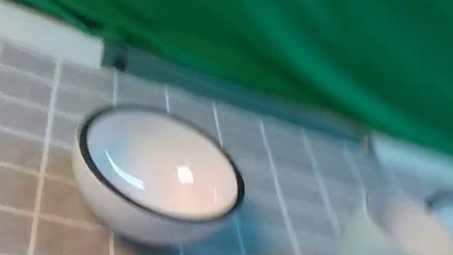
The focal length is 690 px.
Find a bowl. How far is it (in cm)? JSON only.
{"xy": [157, 176], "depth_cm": 47.4}
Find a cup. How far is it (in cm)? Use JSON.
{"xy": [397, 250], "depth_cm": 43.8}
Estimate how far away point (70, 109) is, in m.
0.531
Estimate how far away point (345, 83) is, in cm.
72.0
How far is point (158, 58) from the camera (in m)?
0.663
